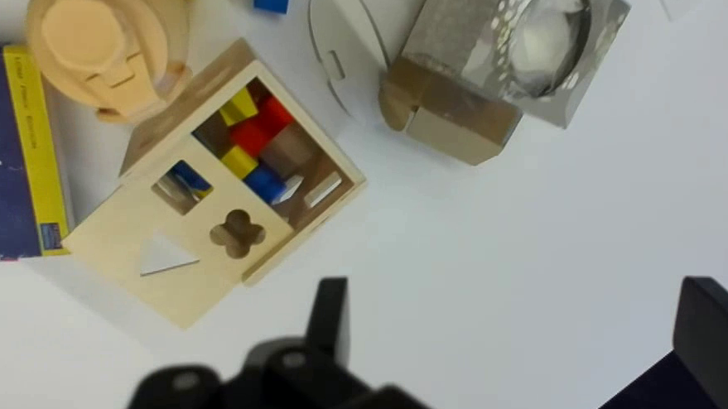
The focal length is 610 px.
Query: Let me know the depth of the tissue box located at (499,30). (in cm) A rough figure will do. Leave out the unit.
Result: 46
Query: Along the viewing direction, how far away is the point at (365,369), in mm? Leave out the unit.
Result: 731
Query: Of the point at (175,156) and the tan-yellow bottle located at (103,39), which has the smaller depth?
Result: tan-yellow bottle located at (103,39)
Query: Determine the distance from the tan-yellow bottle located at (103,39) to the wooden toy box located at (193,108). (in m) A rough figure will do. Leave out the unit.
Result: 0.14
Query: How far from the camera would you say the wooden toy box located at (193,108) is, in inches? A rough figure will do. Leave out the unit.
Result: 18
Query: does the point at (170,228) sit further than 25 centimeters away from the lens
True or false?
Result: True
